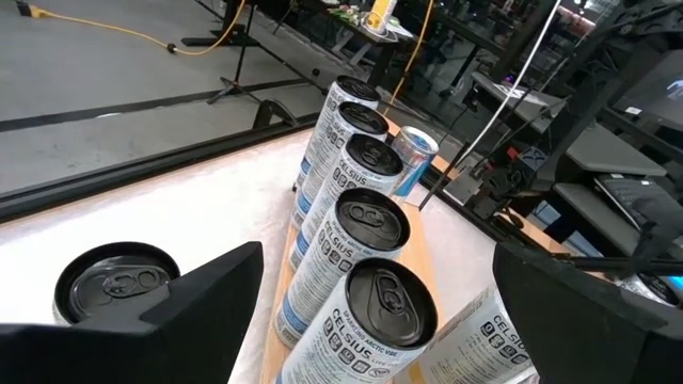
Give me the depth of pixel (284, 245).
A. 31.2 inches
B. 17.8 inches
B
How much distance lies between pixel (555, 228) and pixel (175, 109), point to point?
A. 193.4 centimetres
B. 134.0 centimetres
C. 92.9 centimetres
A
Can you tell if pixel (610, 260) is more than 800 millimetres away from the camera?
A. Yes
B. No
B
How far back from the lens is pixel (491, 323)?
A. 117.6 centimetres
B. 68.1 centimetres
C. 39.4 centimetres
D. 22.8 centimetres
D
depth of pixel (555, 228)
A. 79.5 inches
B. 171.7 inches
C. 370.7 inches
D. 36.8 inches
D
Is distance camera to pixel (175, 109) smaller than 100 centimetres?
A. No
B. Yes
A
